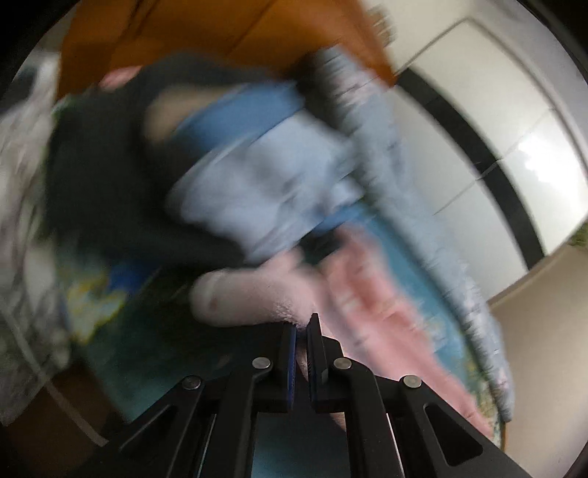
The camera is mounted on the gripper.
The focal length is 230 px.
How far into the scene is pixel 203,374, counting from the camera?
Around 0.161m
For pixel 460,332 and pixel 394,147, whose distance to the camera is larger?
Pixel 394,147
How far back from the lens is pixel 328,204?
Around 0.317m
Say whether pixel 446,213 sits closer to the lens than pixel 273,377 does.
No
camera to pixel 365,85 distance pls
Around 0.550m
